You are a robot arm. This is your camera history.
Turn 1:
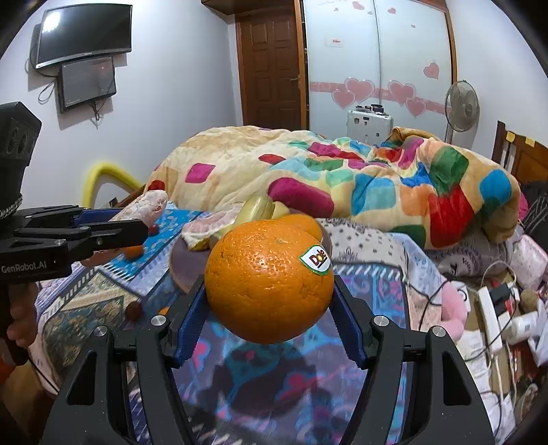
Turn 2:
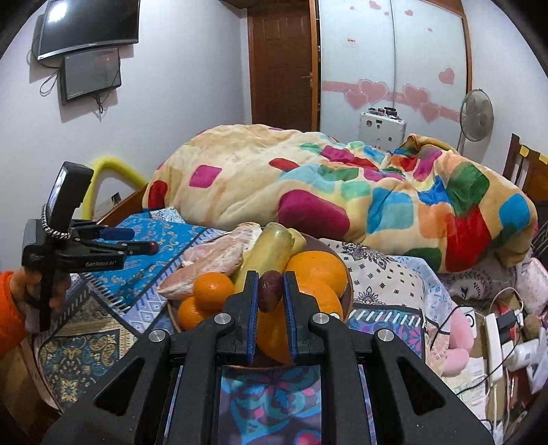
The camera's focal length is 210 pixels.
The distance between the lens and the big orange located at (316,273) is 17.6 cm.
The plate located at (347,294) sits 19.1 cm from the camera.
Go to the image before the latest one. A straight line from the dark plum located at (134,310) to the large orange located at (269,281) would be 18.0 cm long.
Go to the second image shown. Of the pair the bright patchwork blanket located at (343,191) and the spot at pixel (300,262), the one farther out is the bright patchwork blanket located at (343,191).
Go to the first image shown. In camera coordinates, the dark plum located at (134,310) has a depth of 17.7 cm.
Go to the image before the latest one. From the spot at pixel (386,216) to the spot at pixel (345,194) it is 11.2 cm.
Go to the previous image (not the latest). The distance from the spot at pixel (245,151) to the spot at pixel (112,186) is 101.0 cm.
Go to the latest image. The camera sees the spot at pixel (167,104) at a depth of 133.2 cm.
